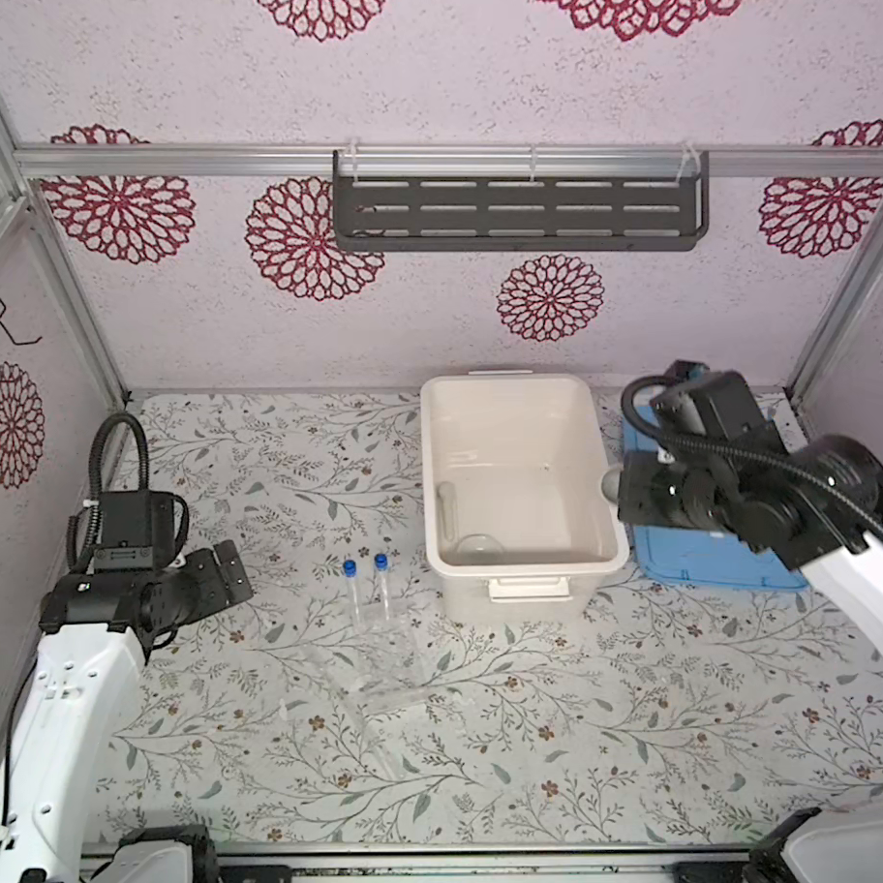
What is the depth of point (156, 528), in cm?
63.8
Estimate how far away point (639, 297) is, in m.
1.150
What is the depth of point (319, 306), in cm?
115.3
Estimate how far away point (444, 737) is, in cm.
87.1
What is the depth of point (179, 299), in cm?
113.1
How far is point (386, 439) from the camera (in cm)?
117.8
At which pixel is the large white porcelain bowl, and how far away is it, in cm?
(478, 547), 102.1 cm
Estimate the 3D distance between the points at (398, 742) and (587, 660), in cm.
26.4
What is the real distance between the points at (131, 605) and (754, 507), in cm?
44.7
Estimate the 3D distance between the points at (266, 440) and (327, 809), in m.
0.579
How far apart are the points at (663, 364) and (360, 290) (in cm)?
54.6
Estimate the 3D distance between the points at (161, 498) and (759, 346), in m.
1.008
